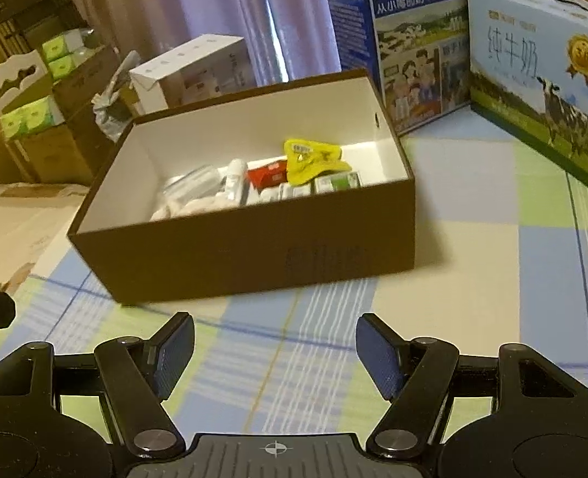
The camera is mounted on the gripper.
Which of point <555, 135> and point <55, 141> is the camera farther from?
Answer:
Point <55, 141>.
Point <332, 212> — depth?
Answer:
Approx. 13.8 in.
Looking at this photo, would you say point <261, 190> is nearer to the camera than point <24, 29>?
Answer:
Yes.
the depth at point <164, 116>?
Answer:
Approx. 21.2 in.
